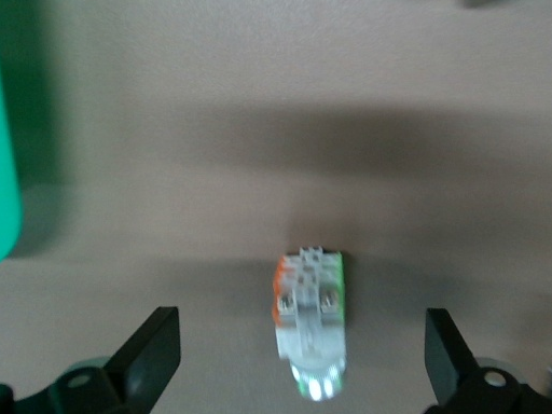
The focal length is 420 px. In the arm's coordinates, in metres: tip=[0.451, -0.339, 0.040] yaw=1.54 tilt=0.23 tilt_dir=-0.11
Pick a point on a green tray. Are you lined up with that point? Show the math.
Green tray: at (1, 214)
Spot straight below the gripper: (306, 293)
Gap right in the picture ≈ -0.123 m
Gap up in the picture ≈ 0.038 m
Picture right, in the arm's axes = (cos(yaw), sin(yaw)) = (cos(1.54), sin(1.54)) = (0.031, 1.000)
Picture up, in the arm's axes = (-sin(yaw), cos(yaw)) = (-1.000, 0.031)
Move = gap right · picture right + gap up · picture up = -0.123 · (0.031, 1.000) + 0.038 · (-1.000, 0.031) = (-0.042, -0.122) m
New position = tip + move = (0.451, -0.339) + (-0.042, -0.122) = (0.409, -0.461) m
Length of the move = √((-0.042)² + (-0.122)²) = 0.129 m
Lined up (within 0.02 m)? 0.129 ≥ 0.02, so no
